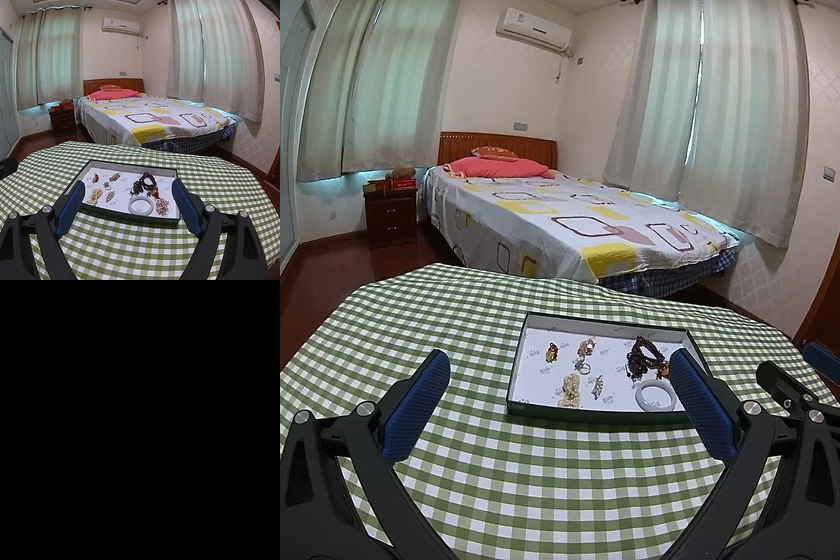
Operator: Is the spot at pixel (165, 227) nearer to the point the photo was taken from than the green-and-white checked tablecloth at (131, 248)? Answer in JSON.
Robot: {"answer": false}
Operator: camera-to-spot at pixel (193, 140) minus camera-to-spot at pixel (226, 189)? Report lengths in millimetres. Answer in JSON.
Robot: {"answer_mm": 603}
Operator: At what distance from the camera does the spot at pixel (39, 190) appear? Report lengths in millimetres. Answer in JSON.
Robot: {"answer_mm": 345}
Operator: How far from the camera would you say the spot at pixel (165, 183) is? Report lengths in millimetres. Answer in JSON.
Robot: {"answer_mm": 433}
